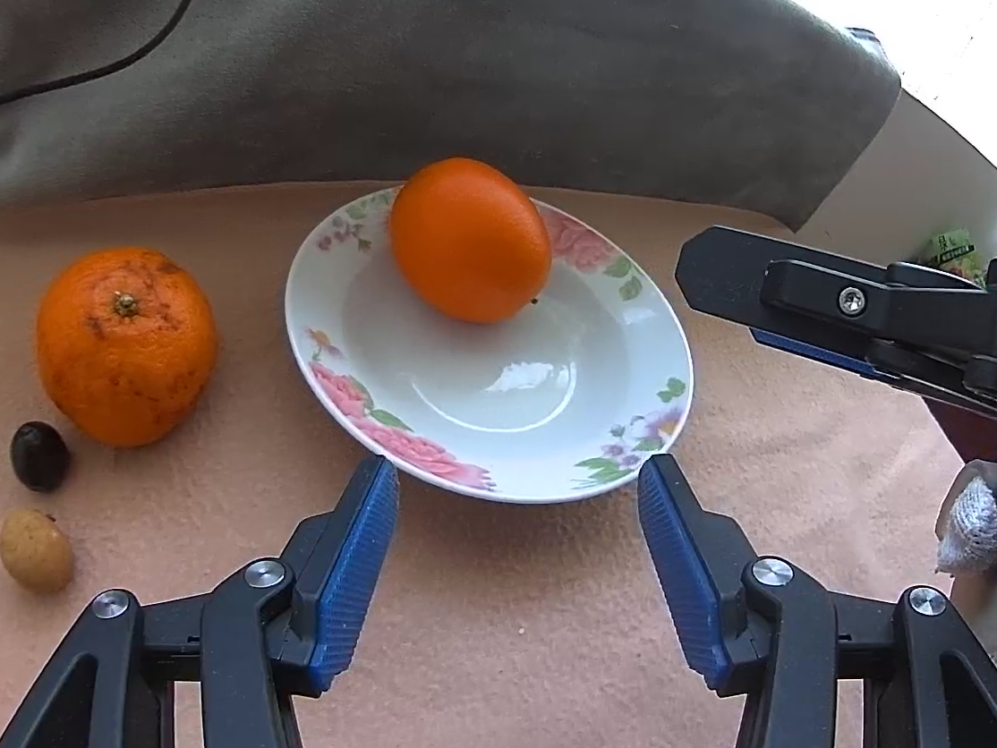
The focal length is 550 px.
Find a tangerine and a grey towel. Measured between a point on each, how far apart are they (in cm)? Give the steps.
Tangerine: pixel (472, 244), depth ≈ 21.2 cm
Grey towel: pixel (396, 6), depth ≈ 20.2 cm
Difference in the image plane ≈ 10.9 cm
Depth difference = 21.2 - 20.2 = 1.0 cm
Total distance = √(difference in the image plane² + depth difference²) = √(10.9² + 1.0²) = 10.9 cm
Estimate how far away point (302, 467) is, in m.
0.184
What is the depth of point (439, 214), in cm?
21.1
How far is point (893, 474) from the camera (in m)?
0.279
